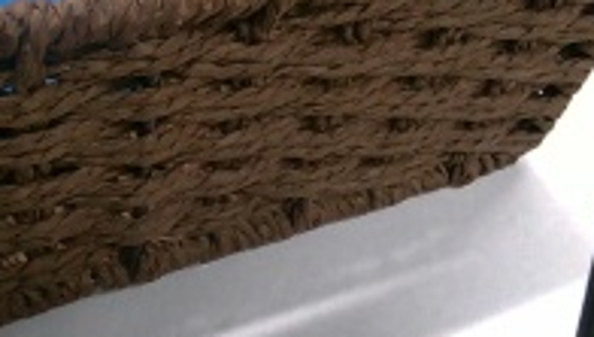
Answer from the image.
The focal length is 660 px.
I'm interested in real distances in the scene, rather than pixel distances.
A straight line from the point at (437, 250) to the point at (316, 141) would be 5.4 cm long.
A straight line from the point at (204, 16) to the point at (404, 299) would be 9.2 cm long.
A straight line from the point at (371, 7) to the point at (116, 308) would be 8.6 cm long.
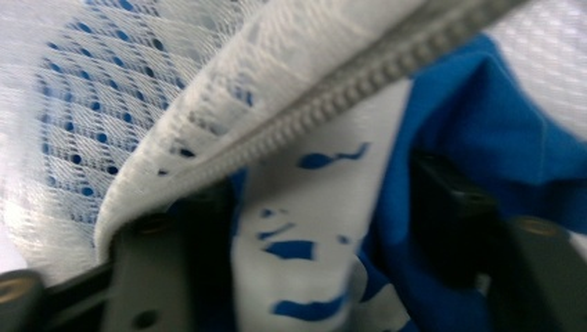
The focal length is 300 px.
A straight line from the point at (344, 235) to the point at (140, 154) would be 4.5 cm long.
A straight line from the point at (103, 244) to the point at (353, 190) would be 5.8 cm long.
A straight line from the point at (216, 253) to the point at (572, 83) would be 19.4 cm long.
